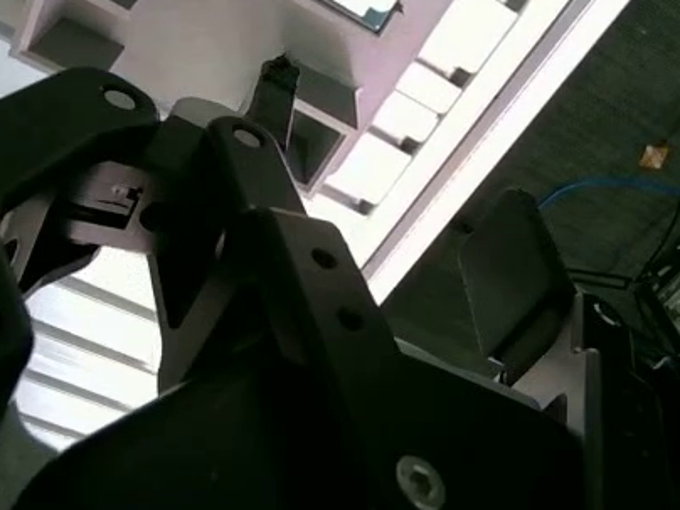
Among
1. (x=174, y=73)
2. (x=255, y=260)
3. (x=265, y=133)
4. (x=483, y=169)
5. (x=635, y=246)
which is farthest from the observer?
(x=635, y=246)

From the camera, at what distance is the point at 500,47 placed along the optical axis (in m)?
0.28

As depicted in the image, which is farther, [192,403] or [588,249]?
[588,249]

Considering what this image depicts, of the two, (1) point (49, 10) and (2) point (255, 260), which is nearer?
(2) point (255, 260)

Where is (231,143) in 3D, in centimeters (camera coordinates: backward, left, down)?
(-10.9, 1.8, -1.8)

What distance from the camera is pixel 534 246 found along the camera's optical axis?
0.14 metres

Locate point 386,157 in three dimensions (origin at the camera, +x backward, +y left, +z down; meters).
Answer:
(-0.313, -0.022, -0.046)

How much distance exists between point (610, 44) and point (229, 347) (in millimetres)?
1158

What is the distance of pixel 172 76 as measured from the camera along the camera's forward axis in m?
0.28

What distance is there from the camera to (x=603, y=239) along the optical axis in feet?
4.39

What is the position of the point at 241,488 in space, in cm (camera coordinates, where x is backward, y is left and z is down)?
(-6.5, 0.9, 2.2)

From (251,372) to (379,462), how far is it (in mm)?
20

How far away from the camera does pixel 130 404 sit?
0.41 meters

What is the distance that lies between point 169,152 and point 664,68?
120.1 cm

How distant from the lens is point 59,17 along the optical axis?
25.6 cm

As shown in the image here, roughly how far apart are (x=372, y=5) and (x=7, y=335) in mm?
216

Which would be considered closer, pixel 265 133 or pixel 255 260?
pixel 255 260

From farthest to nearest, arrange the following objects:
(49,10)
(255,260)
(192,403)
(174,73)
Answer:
(174,73)
(49,10)
(255,260)
(192,403)

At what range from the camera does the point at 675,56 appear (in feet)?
3.61

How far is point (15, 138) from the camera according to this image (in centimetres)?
8.7

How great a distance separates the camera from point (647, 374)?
0.369 ft

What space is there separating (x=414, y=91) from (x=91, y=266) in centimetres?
19.0
